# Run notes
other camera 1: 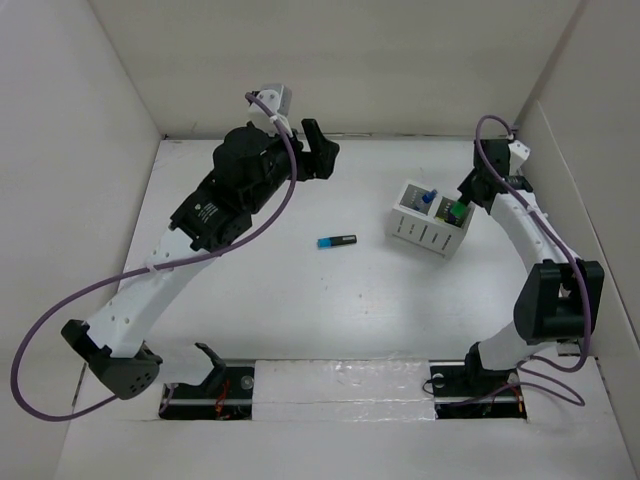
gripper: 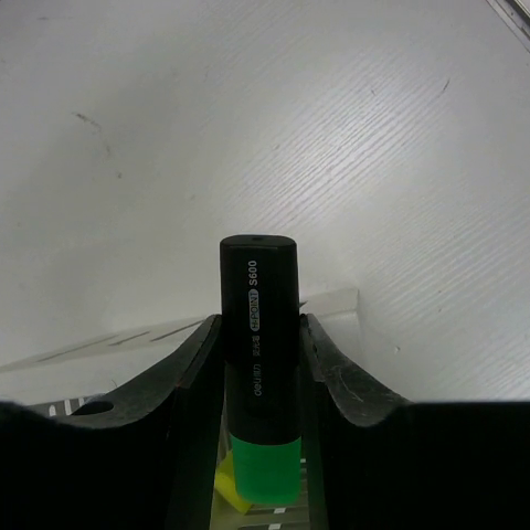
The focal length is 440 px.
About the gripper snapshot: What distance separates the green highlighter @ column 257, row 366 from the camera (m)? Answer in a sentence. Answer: The green highlighter @ column 257, row 366 is at a depth of 0.138 m.
